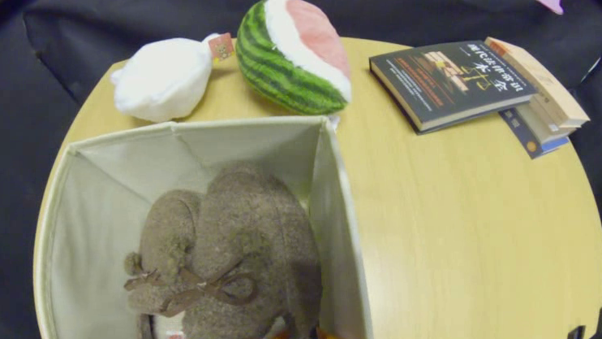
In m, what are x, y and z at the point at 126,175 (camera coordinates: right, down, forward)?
(-0.145, -0.003, 0.183)

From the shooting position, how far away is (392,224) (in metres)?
0.285

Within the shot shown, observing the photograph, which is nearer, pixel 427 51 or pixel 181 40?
pixel 181 40

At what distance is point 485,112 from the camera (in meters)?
0.334

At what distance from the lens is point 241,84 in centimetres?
40.5

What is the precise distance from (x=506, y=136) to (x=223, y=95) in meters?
0.513

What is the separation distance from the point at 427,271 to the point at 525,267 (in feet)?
0.608

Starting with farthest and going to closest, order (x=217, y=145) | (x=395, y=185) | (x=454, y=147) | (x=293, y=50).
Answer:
1. (x=454, y=147)
2. (x=395, y=185)
3. (x=293, y=50)
4. (x=217, y=145)

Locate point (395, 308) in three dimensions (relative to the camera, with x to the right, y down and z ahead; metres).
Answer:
(0.102, 0.168, 0.231)

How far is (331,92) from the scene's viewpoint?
28.9 cm

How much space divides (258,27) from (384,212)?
1.003ft

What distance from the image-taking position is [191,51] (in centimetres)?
30.7

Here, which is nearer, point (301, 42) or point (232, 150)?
point (232, 150)

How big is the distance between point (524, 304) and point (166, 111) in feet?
1.946

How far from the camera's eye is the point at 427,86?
353 mm

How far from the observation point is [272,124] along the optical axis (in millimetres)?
144

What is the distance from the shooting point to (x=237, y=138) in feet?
0.508

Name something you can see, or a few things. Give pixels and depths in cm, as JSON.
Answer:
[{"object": "box", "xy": [102, 189], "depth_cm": 17.1}, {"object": "desk", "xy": [478, 246], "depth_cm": 27.1}]
